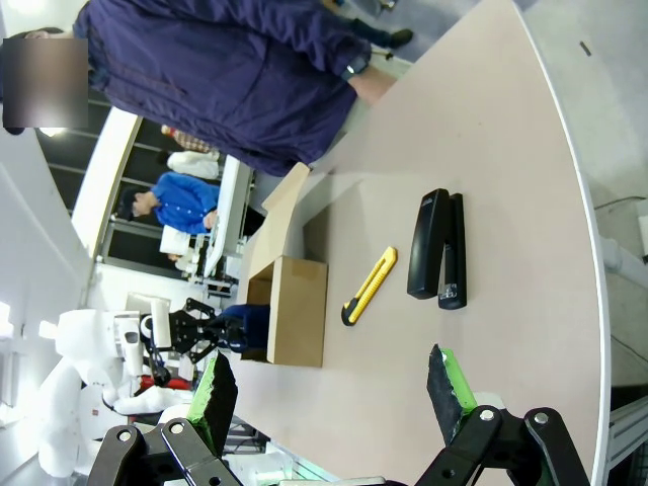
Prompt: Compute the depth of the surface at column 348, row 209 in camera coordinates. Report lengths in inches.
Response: The camera is 24.2in from the surface at column 348, row 209.

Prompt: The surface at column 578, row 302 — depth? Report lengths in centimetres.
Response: 22.9cm from the camera.

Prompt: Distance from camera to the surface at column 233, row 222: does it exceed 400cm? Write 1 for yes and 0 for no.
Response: 0

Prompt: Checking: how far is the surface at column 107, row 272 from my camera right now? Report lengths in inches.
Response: 218.0in or so.

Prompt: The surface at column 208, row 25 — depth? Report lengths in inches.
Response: The surface at column 208, row 25 sits about 23.5in away.

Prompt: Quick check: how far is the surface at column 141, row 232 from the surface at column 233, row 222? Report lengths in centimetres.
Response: 481.3cm

